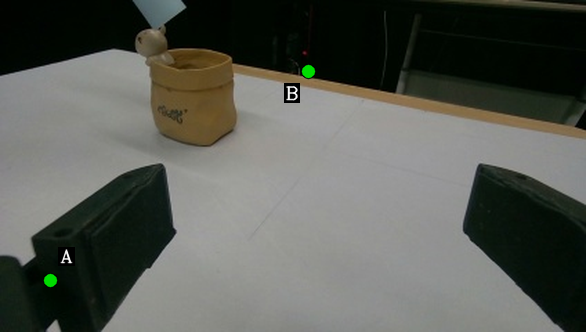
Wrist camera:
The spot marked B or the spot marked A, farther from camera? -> spot marked B
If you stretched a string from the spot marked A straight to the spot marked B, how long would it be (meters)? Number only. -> 2.034
